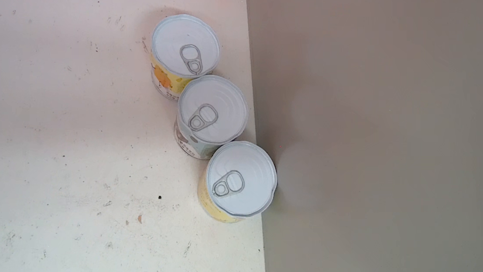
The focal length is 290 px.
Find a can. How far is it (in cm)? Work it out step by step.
Position in the image: (184, 41)
Edges: (157, 25), (198, 76)
Size in the image = sqrt((198 - 157)^2 + (76 - 25)^2) = 65 px
Real size ≈ 7.0 cm
Depth = focal length * real size / size in the image = 290 * 7.0 / 65 = 31.2 cm
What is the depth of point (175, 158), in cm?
34.3
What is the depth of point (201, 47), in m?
0.332
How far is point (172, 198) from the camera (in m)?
0.328
